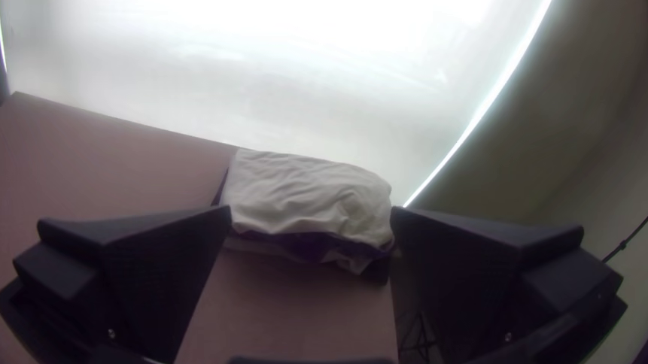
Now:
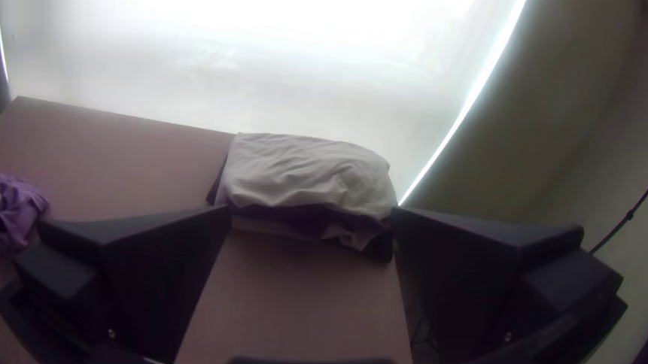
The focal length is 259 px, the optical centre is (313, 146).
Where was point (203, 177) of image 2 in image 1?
[202, 193]
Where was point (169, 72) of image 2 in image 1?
[169, 77]
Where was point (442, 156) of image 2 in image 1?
[443, 170]
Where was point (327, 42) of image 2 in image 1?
[333, 54]
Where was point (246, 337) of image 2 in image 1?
[244, 355]
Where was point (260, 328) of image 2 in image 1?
[258, 347]
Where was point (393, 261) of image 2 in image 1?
[388, 283]
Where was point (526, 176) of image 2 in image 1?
[525, 197]
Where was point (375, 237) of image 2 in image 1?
[373, 261]
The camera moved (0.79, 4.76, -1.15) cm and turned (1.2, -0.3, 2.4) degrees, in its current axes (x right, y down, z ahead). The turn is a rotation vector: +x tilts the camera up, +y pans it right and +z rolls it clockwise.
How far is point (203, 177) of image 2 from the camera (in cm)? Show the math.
Same point in image 1: (202, 193)
Lens distortion: too large to triangulate
Depth by eye ~ 46.7 cm
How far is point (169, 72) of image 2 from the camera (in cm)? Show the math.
Same point in image 1: (169, 77)
Lens distortion: too large to triangulate
Depth by eye ~ 59.3 cm
